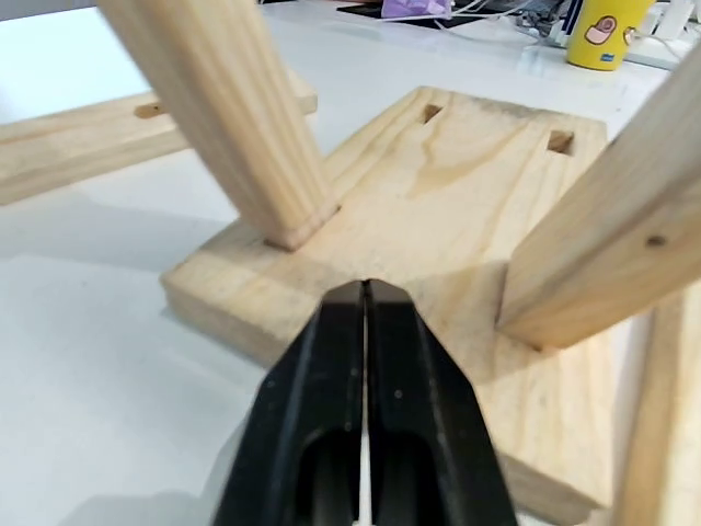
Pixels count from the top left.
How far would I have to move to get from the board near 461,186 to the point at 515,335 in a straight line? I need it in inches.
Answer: 3.4 in
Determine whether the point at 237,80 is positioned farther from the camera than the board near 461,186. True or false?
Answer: false
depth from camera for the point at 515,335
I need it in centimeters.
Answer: 10.2 cm
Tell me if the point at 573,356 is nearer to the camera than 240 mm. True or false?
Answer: true
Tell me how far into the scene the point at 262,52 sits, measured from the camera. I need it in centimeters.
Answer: 9.7 cm
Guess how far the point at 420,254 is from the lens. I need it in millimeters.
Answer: 126 mm
